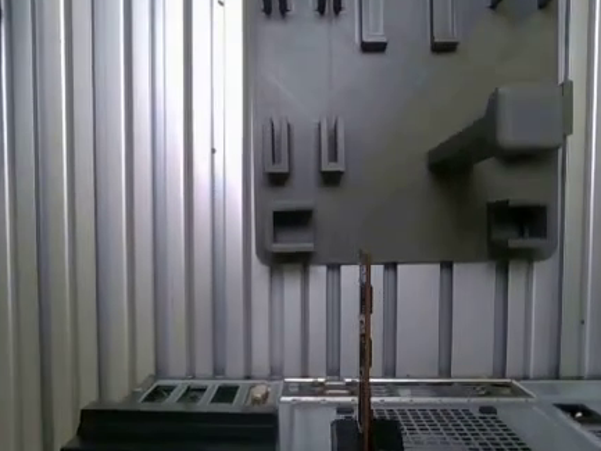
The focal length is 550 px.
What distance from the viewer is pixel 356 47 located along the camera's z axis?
369mm

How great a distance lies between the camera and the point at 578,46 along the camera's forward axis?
0.38 metres

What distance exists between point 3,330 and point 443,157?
31.3cm

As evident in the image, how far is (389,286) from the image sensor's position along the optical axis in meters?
0.38

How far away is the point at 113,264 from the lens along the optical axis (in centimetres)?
37.4

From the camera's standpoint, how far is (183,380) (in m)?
0.36

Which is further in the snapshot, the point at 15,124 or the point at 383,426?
the point at 15,124

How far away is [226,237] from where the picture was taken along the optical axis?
1.228 ft

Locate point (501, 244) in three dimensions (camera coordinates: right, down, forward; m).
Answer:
(0.133, 0.013, 0.357)

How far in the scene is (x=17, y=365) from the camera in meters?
0.37

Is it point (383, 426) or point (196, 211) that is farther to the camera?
point (196, 211)

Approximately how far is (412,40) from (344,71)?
0.05m

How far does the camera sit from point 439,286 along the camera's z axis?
1.230ft

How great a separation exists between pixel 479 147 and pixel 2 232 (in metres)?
0.31

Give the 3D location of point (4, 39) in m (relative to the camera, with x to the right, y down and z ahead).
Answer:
(-0.194, -0.122, 0.376)

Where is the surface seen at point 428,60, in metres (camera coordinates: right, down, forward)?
(0.085, -0.108, 0.368)

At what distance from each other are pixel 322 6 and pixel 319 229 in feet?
0.47

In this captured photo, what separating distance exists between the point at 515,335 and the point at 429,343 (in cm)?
6.1

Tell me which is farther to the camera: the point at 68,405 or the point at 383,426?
the point at 68,405

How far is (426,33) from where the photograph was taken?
14.49 inches

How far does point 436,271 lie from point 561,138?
0.16 m
